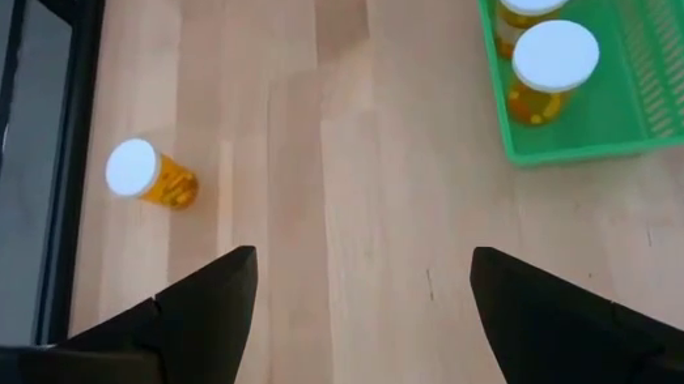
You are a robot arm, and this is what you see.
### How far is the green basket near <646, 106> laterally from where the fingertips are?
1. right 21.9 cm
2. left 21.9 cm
1

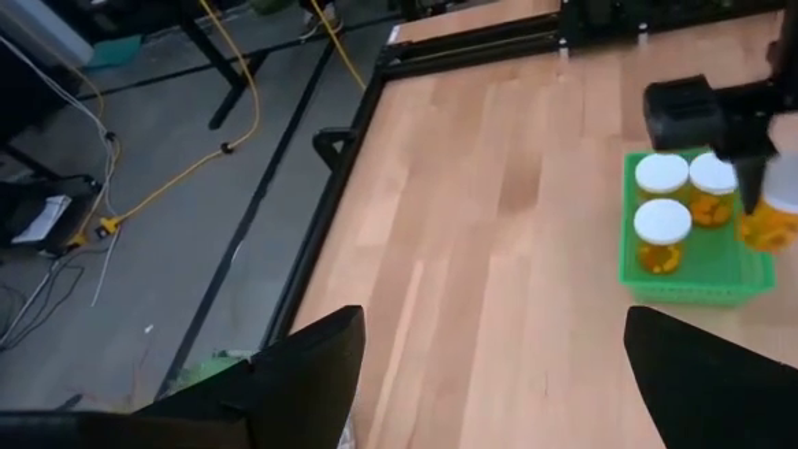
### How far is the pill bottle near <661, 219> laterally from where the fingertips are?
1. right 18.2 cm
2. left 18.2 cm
1

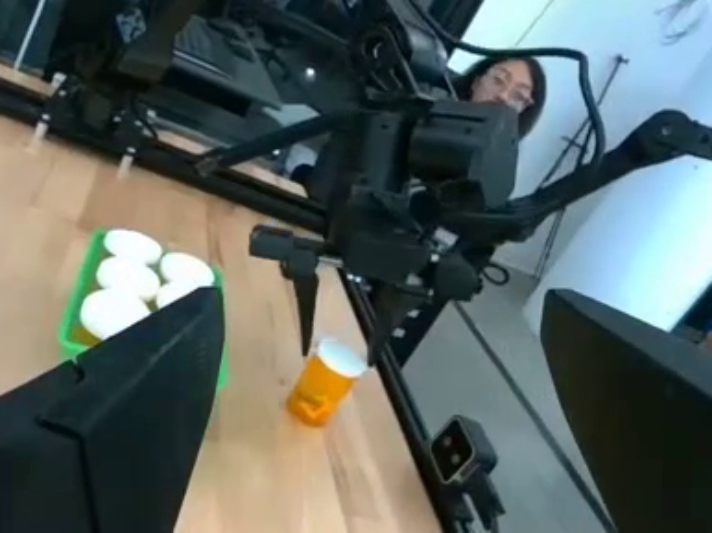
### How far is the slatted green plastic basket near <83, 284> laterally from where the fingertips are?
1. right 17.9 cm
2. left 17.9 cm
2

